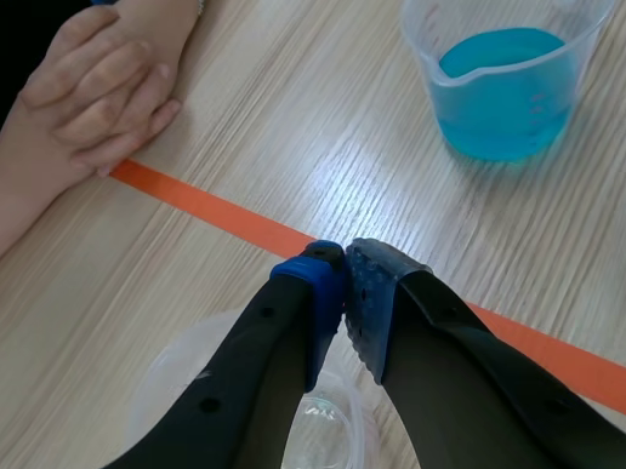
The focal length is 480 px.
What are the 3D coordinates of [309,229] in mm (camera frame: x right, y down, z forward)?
(-2, -3, 301)

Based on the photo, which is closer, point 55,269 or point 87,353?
point 87,353

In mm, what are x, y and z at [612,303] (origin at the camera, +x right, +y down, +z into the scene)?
(142, 33, 226)

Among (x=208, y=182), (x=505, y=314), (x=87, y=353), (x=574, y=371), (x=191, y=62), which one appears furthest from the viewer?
(x=191, y=62)

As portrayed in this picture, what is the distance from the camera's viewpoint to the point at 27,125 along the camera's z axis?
1.159 feet

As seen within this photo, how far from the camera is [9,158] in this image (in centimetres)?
36.2

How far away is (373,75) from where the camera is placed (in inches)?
13.49

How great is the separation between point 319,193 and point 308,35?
153 millimetres

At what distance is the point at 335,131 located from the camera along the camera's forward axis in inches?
13.02

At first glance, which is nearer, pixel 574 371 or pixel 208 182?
pixel 574 371

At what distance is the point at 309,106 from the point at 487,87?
15.9 centimetres

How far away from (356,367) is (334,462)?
0.156 feet

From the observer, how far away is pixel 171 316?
306 millimetres

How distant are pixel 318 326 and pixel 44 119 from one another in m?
0.33

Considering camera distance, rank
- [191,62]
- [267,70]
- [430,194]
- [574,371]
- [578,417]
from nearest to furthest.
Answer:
[578,417] < [574,371] < [430,194] < [267,70] < [191,62]

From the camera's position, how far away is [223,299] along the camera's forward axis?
0.30 m

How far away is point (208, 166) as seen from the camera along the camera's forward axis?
1.168ft

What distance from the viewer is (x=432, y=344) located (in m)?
0.08

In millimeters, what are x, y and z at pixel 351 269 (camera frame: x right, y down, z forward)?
(9, 8, 113)

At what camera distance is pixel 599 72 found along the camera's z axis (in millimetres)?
285

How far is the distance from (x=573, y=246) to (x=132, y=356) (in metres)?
0.27

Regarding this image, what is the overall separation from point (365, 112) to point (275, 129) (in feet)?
0.22

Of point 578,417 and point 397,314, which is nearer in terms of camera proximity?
point 578,417
